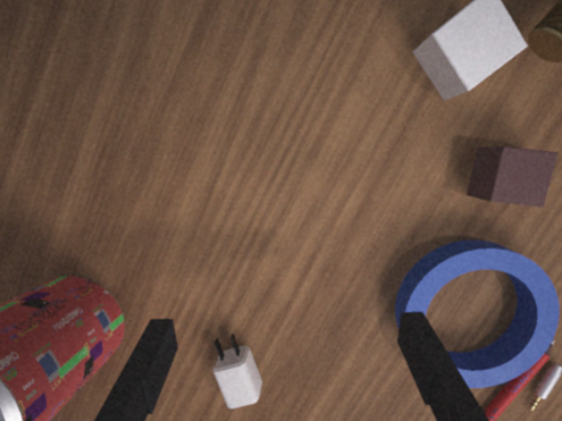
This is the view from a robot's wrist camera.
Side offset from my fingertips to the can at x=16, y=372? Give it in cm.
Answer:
14 centimetres to the left.
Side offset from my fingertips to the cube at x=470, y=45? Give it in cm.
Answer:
10 centimetres to the right.
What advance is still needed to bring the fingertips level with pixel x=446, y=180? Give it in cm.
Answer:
11 centimetres.
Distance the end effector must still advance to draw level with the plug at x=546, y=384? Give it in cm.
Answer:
7 centimetres.
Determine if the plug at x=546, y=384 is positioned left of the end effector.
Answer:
No.
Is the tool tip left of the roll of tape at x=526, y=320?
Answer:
Yes.
